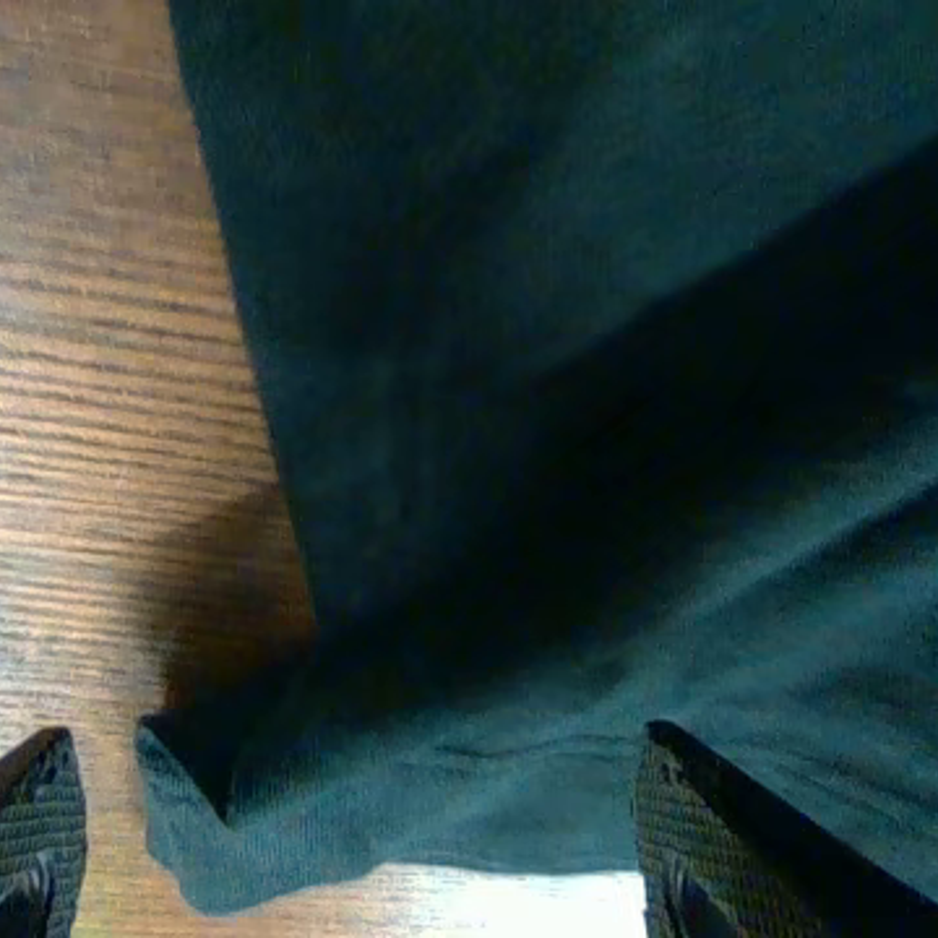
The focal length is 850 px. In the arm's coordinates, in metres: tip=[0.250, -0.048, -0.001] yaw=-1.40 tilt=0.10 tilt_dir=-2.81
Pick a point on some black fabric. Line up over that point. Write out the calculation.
Black fabric: pixel (717, 272)
Where the gripper would land: (354, 748)
Offset right in the picture ≈ 0.034 m
Offset up in the picture ≈ 0.052 m
Picture right, in the arm's axes = (cos(yaw), sin(yaw)) = (cos(-1.40), sin(-1.40)) = (0.170, -0.985)
Picture up, in the arm's axes = (-sin(yaw), cos(yaw)) = (0.985, 0.170)
Move = offset right × picture right + offset up × picture up = 0.034 × (0.170, -0.985) + 0.052 × (0.985, 0.170) = (0.057, -0.025) m
Goal = tip + move = (0.250, -0.048) + (0.057, -0.025) = (0.307, -0.073) m
Distance to move = √(0.057² + (-0.025)²) = 0.062 m
Lined up already (within 0.02 m)? 0.062 ≥ 0.02, so no
